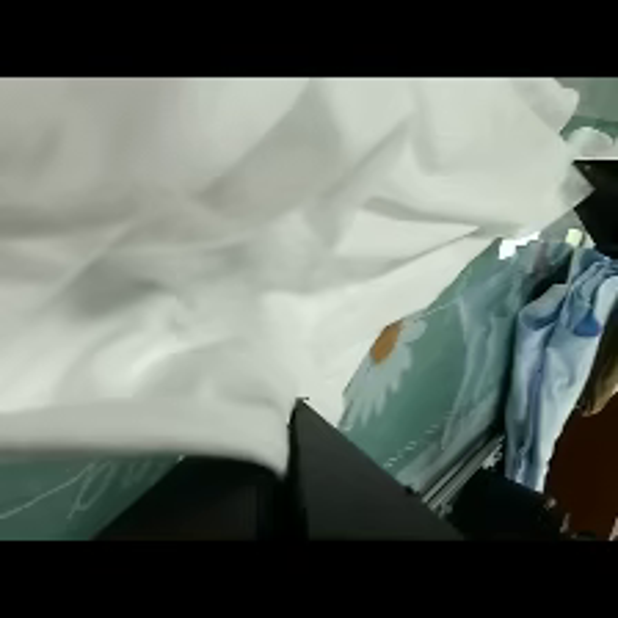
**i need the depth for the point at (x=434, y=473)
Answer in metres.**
0.620

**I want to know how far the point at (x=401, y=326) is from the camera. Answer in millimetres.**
418

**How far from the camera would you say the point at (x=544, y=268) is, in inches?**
27.6

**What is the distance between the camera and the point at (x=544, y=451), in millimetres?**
822

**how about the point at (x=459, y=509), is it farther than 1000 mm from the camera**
no

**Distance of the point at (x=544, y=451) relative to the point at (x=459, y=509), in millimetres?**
180

